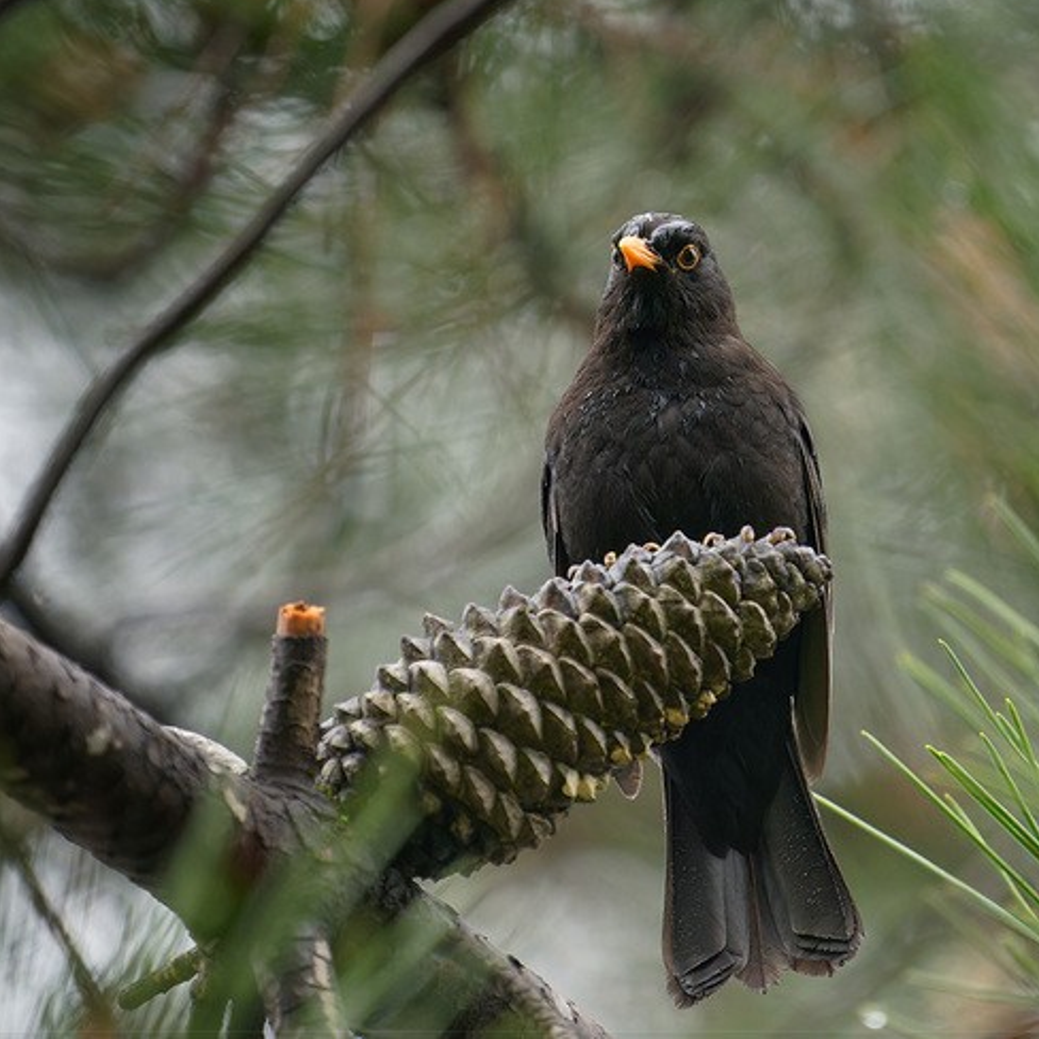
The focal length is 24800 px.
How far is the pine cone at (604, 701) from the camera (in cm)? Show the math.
Edge pixels: (386, 858), (794, 537)
Actual size: about 13.2 cm
Size in the image = sqrt((794 - 386)^2 + (858 - 537)^2) = 519 px
Distance = focal length * actual size / size in the image = 24800 * 13.2 / 519 = 630.8 cm
